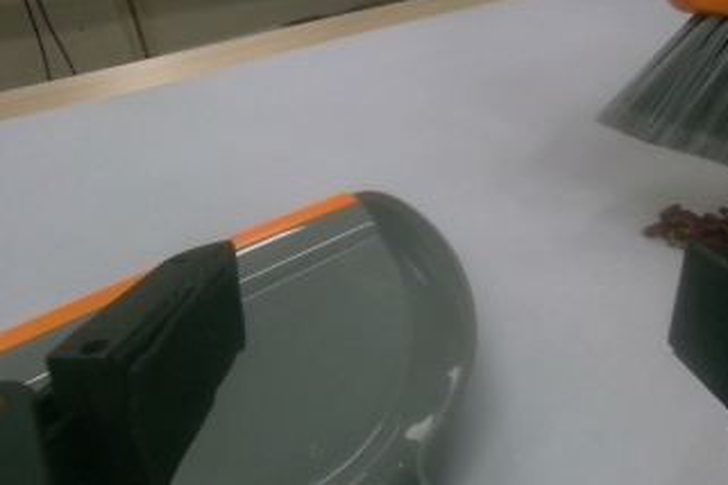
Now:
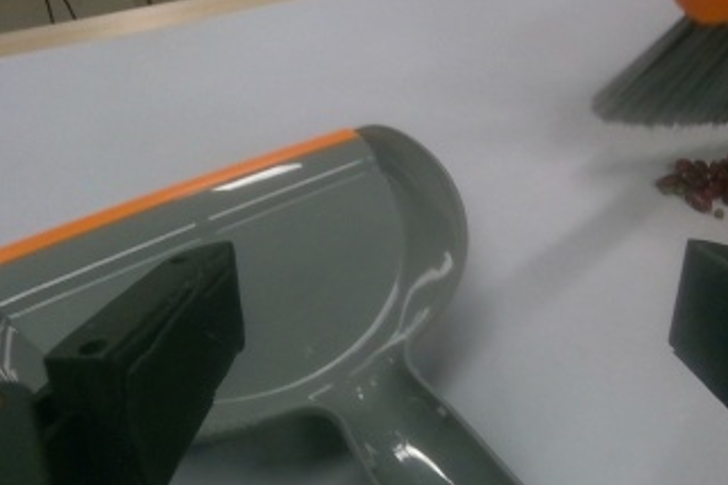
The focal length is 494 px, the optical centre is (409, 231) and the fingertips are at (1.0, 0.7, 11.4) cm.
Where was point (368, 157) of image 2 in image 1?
[368, 223]
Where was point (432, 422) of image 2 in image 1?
out of view
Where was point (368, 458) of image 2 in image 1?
out of view
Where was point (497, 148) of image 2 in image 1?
[496, 209]
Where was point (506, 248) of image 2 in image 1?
[513, 319]
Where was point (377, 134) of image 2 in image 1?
[375, 200]
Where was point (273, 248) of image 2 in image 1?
[278, 325]
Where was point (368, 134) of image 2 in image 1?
[366, 199]
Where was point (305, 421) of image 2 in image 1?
out of view
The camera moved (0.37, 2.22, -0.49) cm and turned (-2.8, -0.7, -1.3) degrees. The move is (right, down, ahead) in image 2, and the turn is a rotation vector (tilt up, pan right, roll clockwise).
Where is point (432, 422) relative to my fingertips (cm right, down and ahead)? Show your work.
In image 1: out of view, so can't triangulate
Depth: about 16.0 cm
Right of the camera = (x - centre x) * depth / focal length = (432 - 409) * 16.0 / 494 = 0.7 cm
Down from the camera = (y - centre y) * depth / focal length = (422 - 231) * 16.0 / 494 = 6.2 cm
From the fingertips = (right, down, depth) - fingertips = (0.7, 6.2, 16.0) - (1.0, 0.7, 11.4) = (-0.3, 5.5, 4.6) cm
Would the fingertips close on that exact spot? no
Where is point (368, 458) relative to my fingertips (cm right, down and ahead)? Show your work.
In image 1: out of view, so can't triangulate
Depth: about 15.2 cm
Right of the camera = (x - centre x) * depth / focal length = (368 - 409) * 15.2 / 494 = -1.3 cm
Down from the camera = (y - centre y) * depth / focal length = (458 - 231) * 15.2 / 494 = 7.0 cm
From the fingertips = (right, down, depth) - fingertips = (-1.3, 7.0, 15.2) - (1.0, 0.7, 11.4) = (-2.3, 6.3, 3.8) cm
Would the fingertips close on that exact spot? no
